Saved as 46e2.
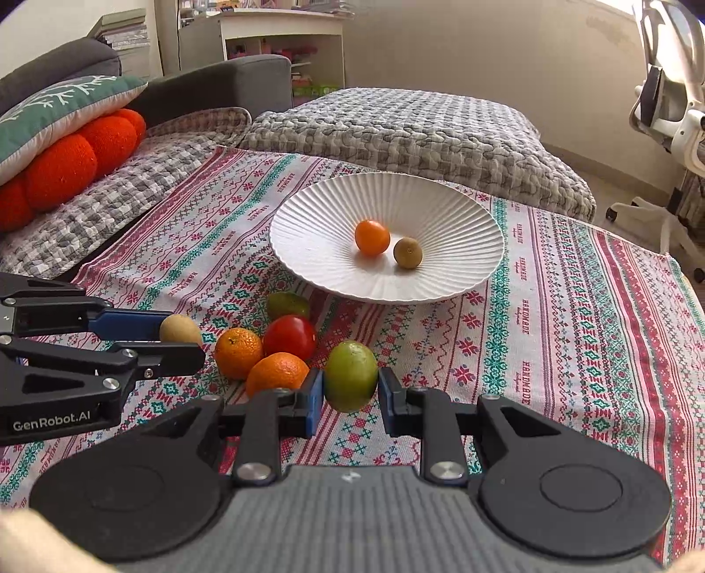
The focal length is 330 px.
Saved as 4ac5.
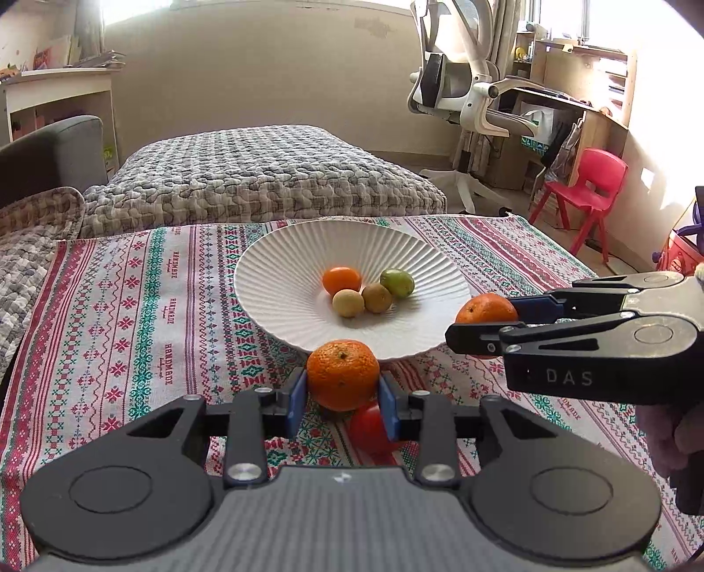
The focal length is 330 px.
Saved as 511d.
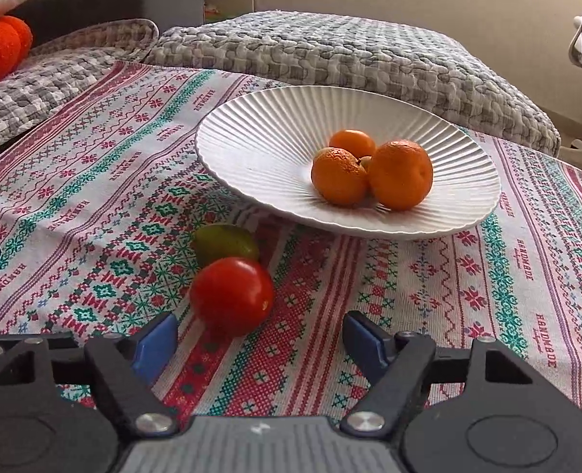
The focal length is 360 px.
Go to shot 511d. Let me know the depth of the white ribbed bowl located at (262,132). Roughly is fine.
About 27 cm.

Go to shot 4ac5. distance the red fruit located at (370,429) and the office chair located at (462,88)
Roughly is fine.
Best guess: 134 cm.

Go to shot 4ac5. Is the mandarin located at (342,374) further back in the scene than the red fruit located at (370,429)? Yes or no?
no

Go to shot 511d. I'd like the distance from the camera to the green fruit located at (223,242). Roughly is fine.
It's 18 cm away.

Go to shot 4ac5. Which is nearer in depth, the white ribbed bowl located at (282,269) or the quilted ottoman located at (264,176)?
The white ribbed bowl is the nearer one.

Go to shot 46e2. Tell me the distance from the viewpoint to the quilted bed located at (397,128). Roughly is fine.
About 45 cm.

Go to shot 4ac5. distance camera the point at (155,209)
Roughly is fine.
37 cm, roughly.

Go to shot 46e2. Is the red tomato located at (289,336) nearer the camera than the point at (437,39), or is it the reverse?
The red tomato located at (289,336) sits closer.

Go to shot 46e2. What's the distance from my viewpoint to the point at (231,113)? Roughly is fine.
About 53 cm from the camera.

